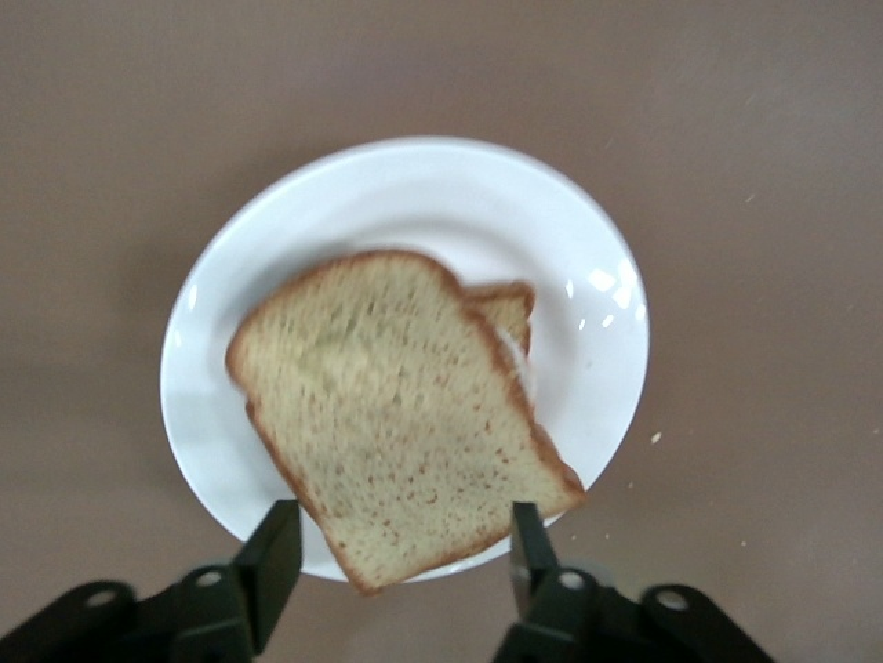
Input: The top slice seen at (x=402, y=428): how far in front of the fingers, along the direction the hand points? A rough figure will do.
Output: 6 centimetres
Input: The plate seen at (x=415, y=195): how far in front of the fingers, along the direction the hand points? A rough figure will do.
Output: 7 centimetres
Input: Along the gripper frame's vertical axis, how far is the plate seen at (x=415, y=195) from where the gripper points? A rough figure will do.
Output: up: 11 centimetres
